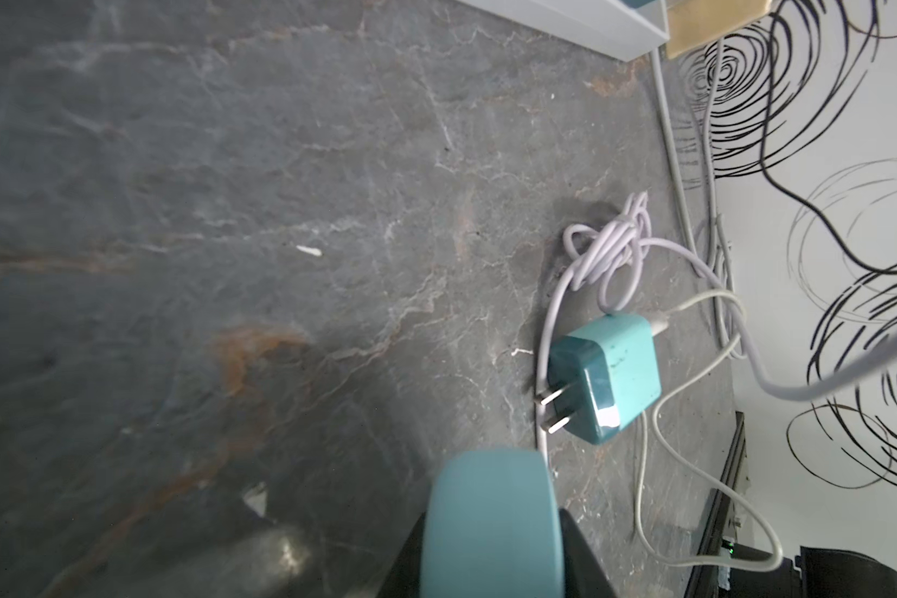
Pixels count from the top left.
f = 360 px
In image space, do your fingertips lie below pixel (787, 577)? No
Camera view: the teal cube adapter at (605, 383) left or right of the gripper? Right
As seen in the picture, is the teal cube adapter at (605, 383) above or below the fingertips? Above
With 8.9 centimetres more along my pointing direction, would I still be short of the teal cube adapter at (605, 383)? No
